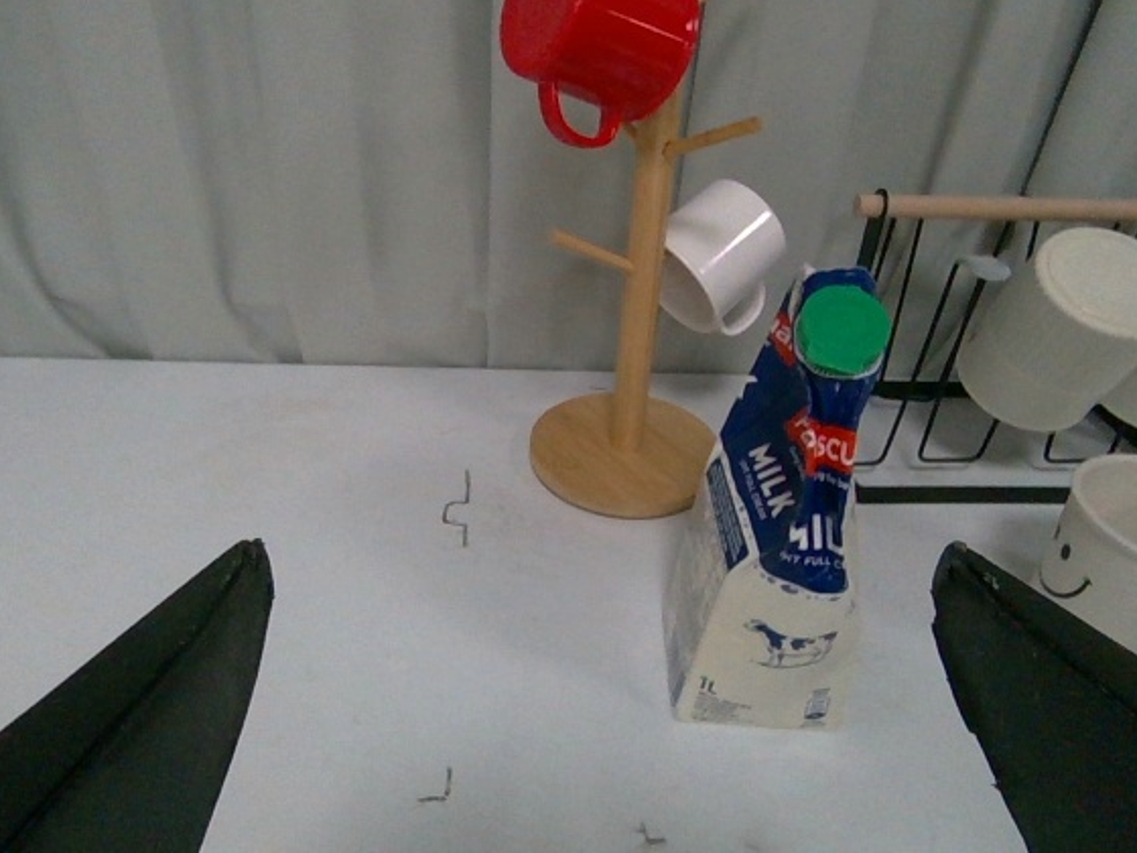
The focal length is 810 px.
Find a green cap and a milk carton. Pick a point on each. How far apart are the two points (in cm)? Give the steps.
Green cap: at (845, 325), depth ~ 27.6 cm
Milk carton: at (760, 610), depth ~ 31.3 cm
Offset in the image plane ~ 10.9 cm
Depth offset = 31.3 - 27.6 = 3.7 cm
Distance = sqrt(offset in the image plane**2 + depth offset**2) = sqrt(10.9**2 + 3.7**2) = 11.5 cm
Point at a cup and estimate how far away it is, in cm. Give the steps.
Position in the image: (597, 21)
Edge pixels: (502, 12), (681, 77)
Size in pixels = sqrt((681 - 502)**2 + (77 - 12)**2) = 190 px
True size ~ 9.0 cm
Distance = focal length * true size / size in pixels = 810 * 9.0 / 190 = 38.4 cm
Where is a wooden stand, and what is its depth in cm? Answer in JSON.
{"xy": [624, 455], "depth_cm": 52.4}
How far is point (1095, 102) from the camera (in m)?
0.479
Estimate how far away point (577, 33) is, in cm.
35.1
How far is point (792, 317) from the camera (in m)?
0.308
